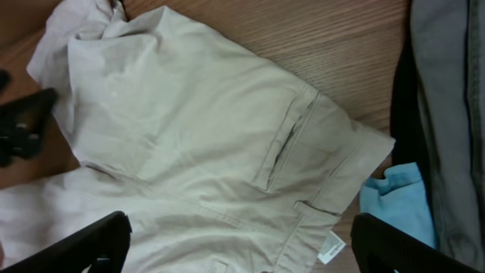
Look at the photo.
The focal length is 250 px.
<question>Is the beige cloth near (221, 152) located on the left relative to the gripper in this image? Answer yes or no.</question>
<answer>Yes.</answer>
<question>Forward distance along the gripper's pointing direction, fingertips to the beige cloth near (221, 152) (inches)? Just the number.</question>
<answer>8.2</answer>
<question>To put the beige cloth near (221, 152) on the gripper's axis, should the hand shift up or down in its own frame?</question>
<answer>down</answer>
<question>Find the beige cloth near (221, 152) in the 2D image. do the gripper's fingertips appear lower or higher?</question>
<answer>Lower.</answer>
